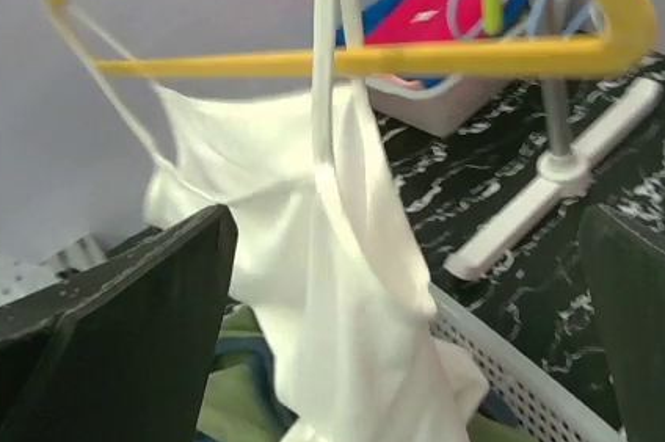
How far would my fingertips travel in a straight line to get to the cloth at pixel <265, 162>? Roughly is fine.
Distance from the fingertips to the cloth at pixel <265, 162>: 200 millimetres.
